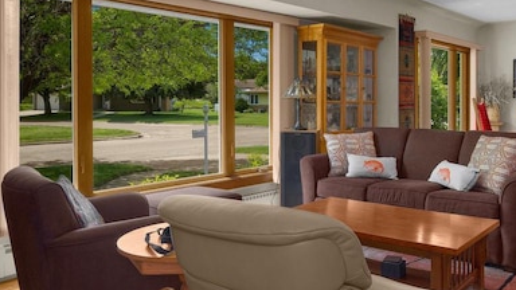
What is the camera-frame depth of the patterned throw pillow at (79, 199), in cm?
260.4
